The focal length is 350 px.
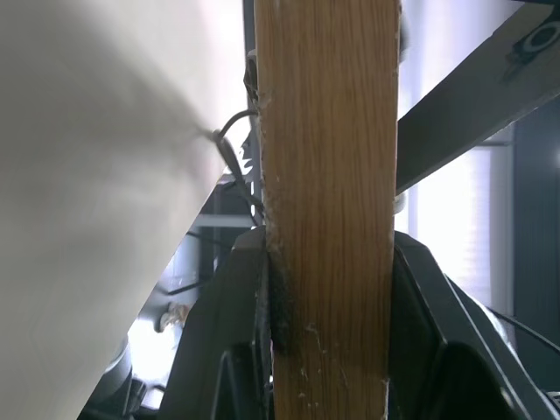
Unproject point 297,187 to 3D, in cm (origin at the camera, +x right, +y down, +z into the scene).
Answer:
(0.3, -0.5, 7.1)

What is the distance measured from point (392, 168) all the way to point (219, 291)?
0.042 meters

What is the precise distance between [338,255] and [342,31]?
4.5 centimetres

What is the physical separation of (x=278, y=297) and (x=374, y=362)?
0.026 m

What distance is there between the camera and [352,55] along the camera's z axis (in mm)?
68

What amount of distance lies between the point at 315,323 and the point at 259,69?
0.055 metres

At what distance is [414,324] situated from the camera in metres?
0.062

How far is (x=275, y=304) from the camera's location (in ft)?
0.245

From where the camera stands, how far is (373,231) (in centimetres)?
7.1

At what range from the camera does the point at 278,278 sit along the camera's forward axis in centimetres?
7.4

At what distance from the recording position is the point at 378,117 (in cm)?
6.9

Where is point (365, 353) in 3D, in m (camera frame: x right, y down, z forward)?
(0.019, 0.031, 0.075)

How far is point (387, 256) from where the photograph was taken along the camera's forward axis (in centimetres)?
7.1

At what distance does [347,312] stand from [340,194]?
2.5cm

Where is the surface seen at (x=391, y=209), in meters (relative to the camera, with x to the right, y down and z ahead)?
(0.023, 0.000, 0.071)

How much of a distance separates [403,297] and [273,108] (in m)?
0.046

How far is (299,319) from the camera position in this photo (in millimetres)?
74

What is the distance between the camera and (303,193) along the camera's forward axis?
0.233ft
